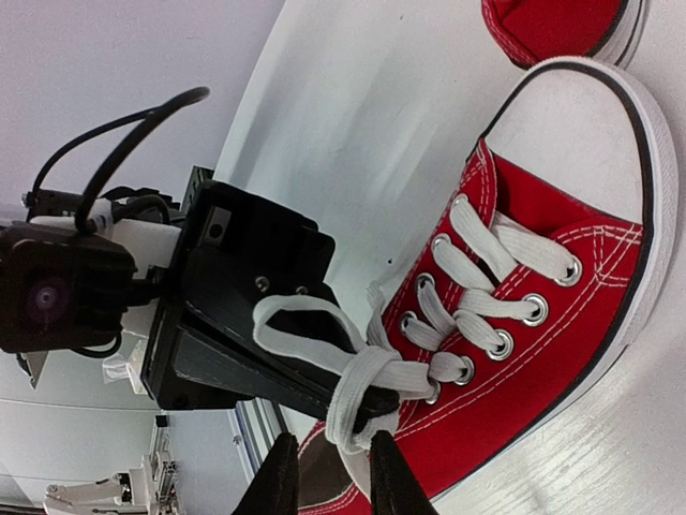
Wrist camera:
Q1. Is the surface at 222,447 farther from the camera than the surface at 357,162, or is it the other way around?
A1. The surface at 222,447

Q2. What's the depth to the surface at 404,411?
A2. 125 mm

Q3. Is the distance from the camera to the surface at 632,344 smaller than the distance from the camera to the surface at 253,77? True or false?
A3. True

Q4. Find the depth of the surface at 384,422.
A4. 103 mm

